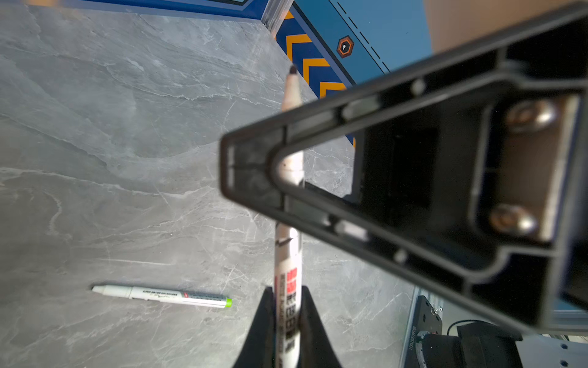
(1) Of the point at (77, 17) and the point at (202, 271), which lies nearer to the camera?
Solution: point at (202, 271)
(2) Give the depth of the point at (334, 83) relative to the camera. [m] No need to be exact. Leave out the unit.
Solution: 0.59
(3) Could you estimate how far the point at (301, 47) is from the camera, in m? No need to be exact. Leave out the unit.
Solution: 0.60
